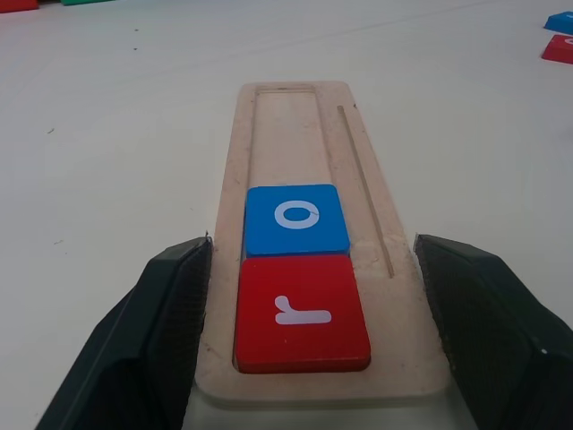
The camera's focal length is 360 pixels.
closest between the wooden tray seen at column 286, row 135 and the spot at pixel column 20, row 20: wooden tray seen at column 286, row 135
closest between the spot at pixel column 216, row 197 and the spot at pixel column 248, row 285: spot at pixel column 248, row 285
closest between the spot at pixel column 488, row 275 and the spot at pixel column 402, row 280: spot at pixel column 488, row 275
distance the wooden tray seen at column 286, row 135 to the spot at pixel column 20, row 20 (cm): 34.0
